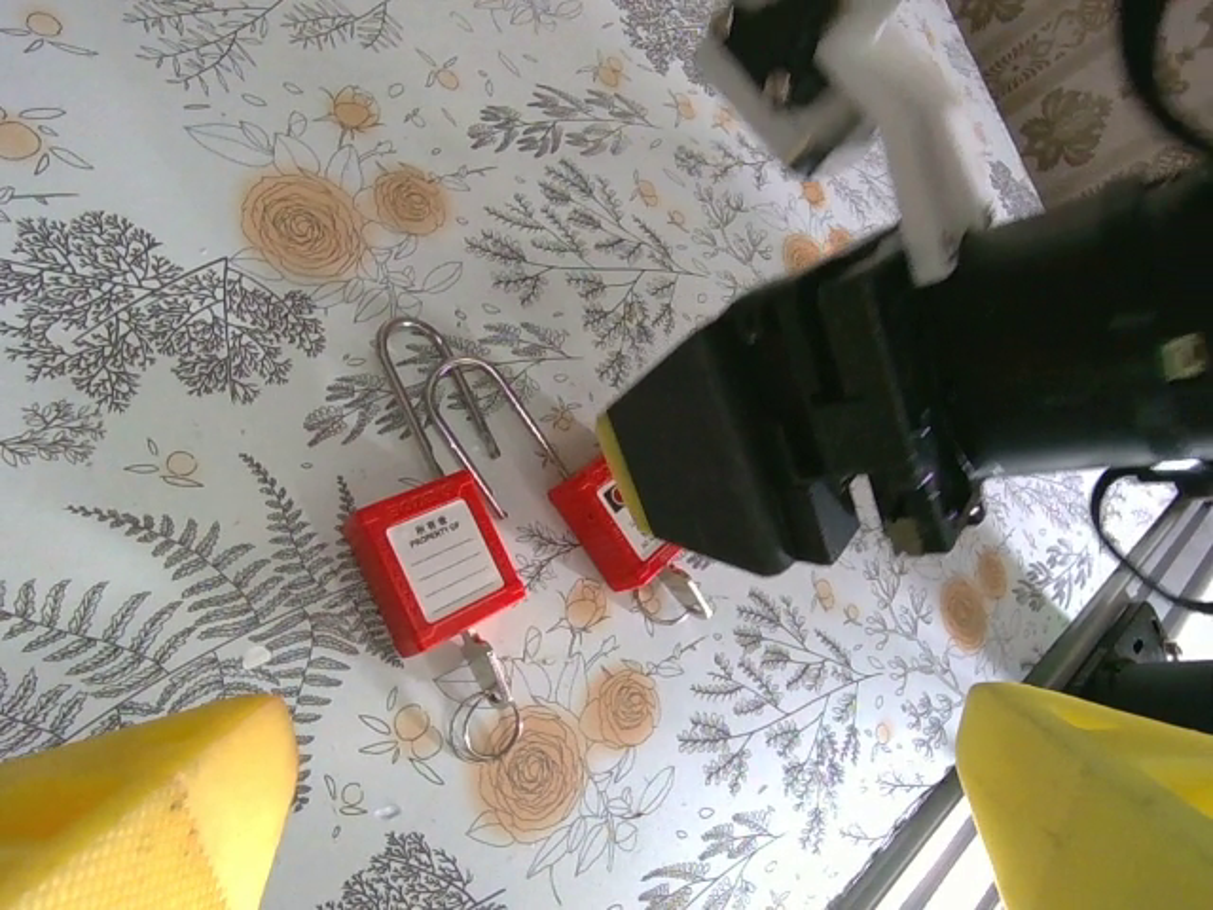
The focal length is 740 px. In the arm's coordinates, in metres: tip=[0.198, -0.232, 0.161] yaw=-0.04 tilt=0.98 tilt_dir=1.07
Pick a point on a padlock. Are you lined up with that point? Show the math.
Padlock: pixel (431, 558)
Going straight down, the gripper lands at: (336, 743)
Offset right in the image ≈ 0.015 m
Offset up in the image ≈ 0.051 m
Image right, in the arm's axes = (cos(yaw), sin(yaw)) = (cos(-0.04), sin(-0.04)) = (0.999, -0.040)
Image up, in the arm's axes = (-sin(yaw), cos(yaw)) = (0.040, 0.999)
Move = offset right × image right + offset up × image up = 0.015 × (0.999, -0.040) + 0.051 × (0.040, 0.999) = (0.017, 0.050) m
New position = tip + move = (0.198, -0.232) + (0.017, 0.050) = (0.215, -0.182) m
Distance to move = √(0.017² + 0.050²) = 0.053 m
Lined up (within 0.02 m)? 0.053 ≥ 0.02, so no
